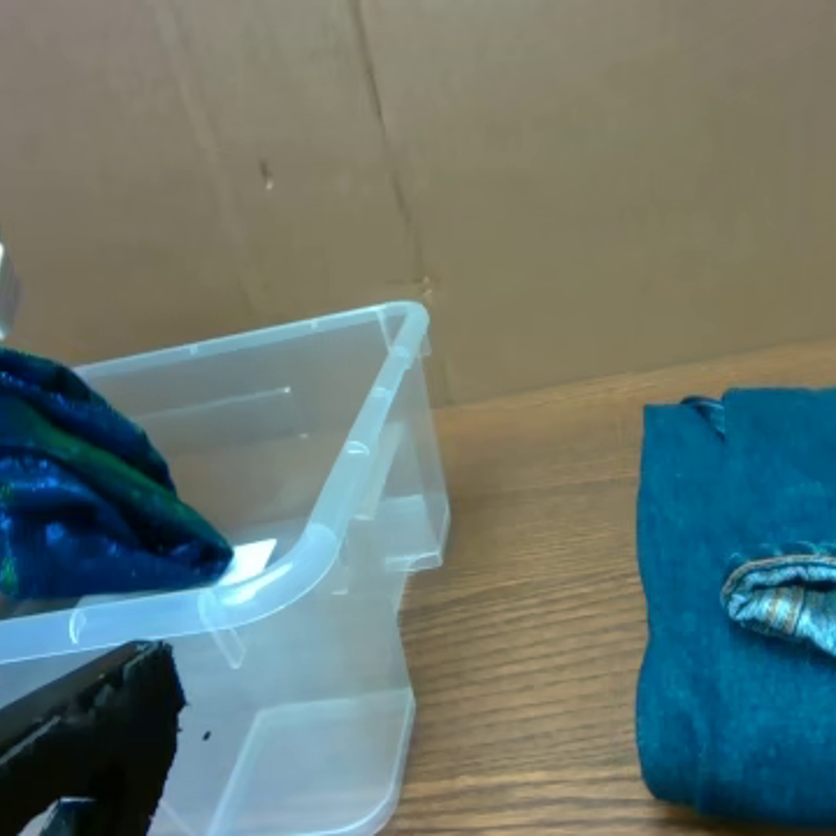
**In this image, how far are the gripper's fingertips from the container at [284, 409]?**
around 411 mm

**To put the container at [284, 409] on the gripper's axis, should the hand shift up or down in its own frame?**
down

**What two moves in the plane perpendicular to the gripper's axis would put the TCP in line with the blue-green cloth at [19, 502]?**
left by 229 mm, then down by 104 mm

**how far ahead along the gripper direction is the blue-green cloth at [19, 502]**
around 215 mm

